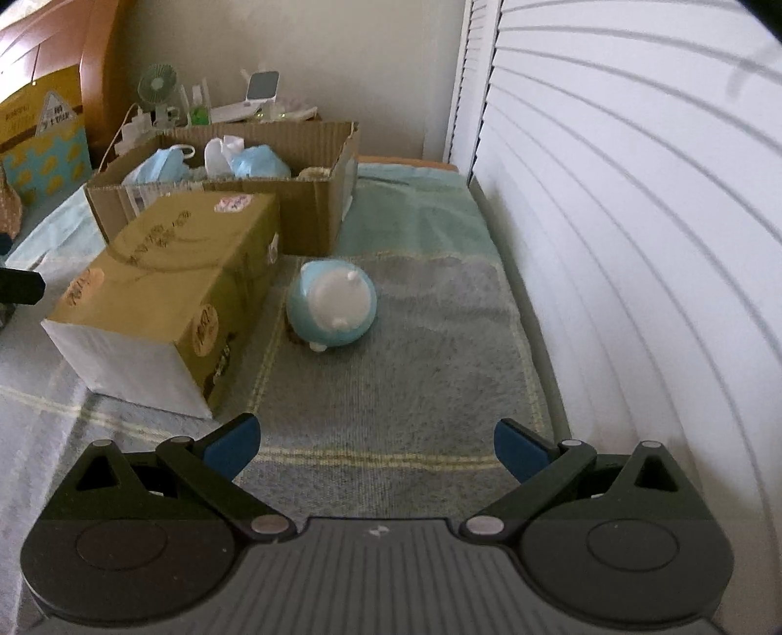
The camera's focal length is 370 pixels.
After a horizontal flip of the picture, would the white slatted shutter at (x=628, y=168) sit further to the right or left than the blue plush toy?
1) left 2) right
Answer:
1)
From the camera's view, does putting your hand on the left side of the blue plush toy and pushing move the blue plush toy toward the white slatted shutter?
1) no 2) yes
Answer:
2)
